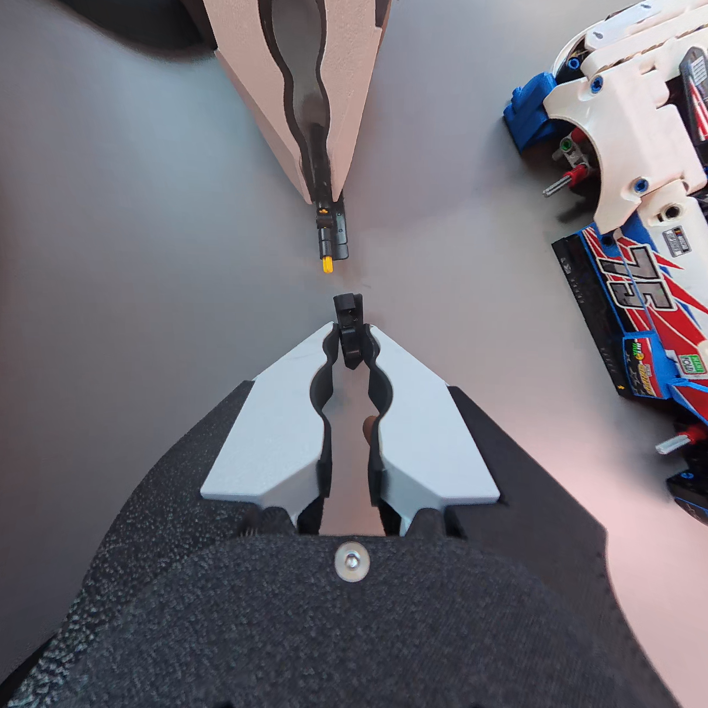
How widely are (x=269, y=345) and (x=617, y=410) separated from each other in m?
0.205

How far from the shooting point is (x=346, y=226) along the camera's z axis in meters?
0.159

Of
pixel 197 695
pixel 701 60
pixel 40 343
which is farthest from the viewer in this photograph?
pixel 40 343

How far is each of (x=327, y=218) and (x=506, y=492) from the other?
14.1cm

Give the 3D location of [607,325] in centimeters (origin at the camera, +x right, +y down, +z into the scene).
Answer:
(14.3, -1.6, 16.7)

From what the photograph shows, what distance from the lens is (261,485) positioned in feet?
0.214

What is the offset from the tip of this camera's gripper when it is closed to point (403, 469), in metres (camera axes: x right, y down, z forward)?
(0.011, 0.041, -0.084)

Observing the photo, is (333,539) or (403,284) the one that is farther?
(403,284)

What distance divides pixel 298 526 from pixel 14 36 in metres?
0.311

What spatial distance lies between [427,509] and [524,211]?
182mm

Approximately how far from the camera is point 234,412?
0.275ft

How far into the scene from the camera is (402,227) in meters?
0.170

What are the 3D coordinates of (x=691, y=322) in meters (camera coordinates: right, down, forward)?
(0.154, -0.014, 0.136)

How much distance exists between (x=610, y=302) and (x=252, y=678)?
21.5cm

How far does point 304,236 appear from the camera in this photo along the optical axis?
0.168 m

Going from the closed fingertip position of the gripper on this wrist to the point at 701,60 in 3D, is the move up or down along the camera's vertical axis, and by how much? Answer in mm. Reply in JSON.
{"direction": "up", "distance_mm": 107}

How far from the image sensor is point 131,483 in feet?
0.531

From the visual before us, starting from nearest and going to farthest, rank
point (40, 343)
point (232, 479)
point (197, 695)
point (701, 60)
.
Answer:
point (197, 695) < point (232, 479) < point (701, 60) < point (40, 343)

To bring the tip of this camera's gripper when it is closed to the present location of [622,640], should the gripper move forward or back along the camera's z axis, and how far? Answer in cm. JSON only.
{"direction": "back", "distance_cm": 10.8}

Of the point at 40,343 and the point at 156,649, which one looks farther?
the point at 40,343

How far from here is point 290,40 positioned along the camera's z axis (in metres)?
0.169

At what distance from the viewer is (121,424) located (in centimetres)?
16.2

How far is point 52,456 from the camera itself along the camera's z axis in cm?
16.0

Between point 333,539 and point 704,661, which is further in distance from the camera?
point 704,661

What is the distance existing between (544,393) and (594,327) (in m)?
0.047

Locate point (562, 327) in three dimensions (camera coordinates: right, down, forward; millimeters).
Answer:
(122, -15, 173)

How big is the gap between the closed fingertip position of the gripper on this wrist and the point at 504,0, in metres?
0.213
